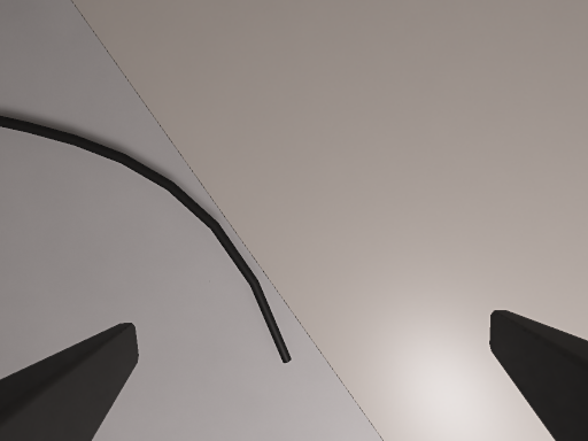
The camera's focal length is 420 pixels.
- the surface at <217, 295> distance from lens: 0.246 m
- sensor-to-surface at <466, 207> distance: 0.235 m
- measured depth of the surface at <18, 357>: 0.257 m
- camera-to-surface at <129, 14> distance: 0.213 m
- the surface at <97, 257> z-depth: 0.241 m
